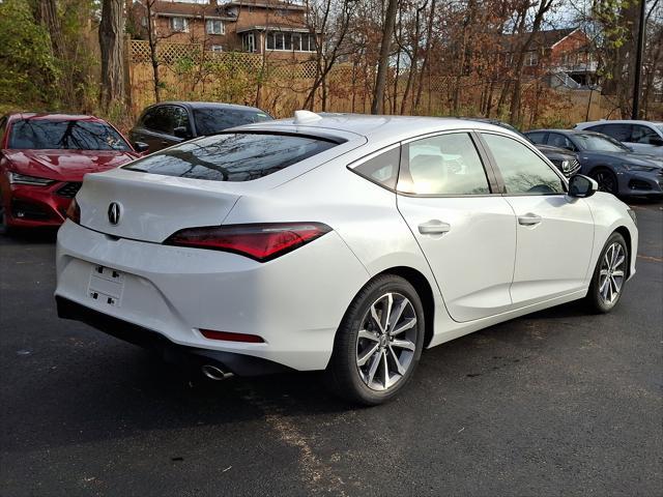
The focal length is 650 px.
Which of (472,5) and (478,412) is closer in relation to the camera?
(478,412)

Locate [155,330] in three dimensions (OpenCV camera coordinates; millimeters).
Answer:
(-794, 372, 2941)

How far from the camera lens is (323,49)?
2109 centimetres

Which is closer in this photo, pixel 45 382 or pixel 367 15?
pixel 45 382

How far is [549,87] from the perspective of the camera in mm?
26438

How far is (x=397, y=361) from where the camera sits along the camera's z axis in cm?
348

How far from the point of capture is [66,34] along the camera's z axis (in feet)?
61.7

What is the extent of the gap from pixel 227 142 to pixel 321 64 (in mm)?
18684

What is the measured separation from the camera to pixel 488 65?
24.0 metres

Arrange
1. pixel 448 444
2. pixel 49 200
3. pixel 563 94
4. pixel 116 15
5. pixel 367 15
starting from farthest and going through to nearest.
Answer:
pixel 563 94 > pixel 367 15 > pixel 116 15 > pixel 49 200 > pixel 448 444

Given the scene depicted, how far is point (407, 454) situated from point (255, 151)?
5.80 ft

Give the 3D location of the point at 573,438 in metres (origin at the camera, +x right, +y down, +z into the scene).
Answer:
(1.18, 0.92, 3.16)

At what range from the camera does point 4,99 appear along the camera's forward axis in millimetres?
16734

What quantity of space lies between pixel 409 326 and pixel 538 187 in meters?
1.61

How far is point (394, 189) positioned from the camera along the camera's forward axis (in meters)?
3.43

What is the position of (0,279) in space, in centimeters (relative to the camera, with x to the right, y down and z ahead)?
(-301, 28, 591)

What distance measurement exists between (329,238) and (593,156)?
37.4 feet

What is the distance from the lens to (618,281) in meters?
5.34

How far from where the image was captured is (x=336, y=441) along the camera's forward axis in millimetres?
3090

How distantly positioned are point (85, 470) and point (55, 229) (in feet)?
19.4

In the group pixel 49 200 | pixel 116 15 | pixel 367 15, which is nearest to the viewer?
pixel 49 200

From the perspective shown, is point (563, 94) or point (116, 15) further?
point (563, 94)

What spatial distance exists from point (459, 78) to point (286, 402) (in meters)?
21.9
